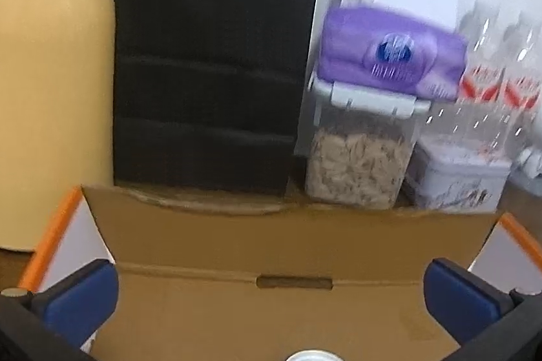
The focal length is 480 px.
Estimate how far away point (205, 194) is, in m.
0.479
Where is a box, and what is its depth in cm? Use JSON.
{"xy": [230, 285], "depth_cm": 34.8}
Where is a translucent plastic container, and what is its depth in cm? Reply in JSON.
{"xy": [366, 130], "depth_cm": 46.0}
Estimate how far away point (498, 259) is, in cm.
34.7
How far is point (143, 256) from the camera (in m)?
0.340
